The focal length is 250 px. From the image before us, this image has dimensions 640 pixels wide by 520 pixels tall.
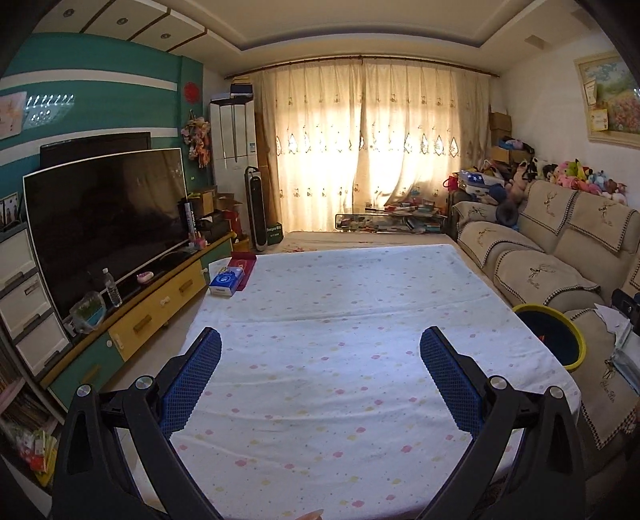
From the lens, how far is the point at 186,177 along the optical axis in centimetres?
211.2

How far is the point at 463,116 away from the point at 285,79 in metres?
2.183

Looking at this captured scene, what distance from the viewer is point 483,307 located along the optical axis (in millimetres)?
380

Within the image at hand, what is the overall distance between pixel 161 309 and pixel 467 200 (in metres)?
2.759

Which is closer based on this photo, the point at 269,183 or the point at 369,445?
the point at 369,445

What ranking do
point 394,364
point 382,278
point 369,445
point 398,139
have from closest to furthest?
1. point 369,445
2. point 394,364
3. point 382,278
4. point 398,139

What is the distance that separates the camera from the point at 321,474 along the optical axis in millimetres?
166

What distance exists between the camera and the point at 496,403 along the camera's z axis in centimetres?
5.1

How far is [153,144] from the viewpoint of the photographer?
164.0 centimetres

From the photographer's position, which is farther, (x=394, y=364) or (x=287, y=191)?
(x=287, y=191)

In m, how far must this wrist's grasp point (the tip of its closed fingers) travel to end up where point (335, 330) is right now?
0.249

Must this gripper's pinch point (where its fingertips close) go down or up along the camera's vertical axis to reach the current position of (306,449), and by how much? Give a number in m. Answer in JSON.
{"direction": "down", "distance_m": 0.149}

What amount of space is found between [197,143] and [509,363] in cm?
265.2

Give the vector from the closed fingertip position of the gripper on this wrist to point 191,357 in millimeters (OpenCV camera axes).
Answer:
(-48, 1, -50)

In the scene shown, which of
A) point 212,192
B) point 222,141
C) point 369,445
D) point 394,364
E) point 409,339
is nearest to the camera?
point 369,445

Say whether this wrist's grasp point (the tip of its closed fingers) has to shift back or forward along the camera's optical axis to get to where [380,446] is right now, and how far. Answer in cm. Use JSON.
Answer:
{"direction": "forward", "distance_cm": 5.9}

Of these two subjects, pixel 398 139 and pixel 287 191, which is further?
pixel 287 191

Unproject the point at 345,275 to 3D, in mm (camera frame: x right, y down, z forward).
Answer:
(60, 25, 532)

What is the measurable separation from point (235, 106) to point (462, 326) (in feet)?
9.142

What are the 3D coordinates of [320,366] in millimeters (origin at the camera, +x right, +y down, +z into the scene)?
(4, 134, 302)

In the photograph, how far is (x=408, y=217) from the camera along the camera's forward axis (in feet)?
8.324

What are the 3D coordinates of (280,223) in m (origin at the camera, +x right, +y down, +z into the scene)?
(-0.471, -0.507, 3.043)

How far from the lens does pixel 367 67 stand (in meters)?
2.146

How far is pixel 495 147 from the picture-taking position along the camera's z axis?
78.45 inches

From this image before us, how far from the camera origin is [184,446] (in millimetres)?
181

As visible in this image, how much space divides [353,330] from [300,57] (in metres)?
3.128

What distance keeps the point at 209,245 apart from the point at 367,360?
1908mm
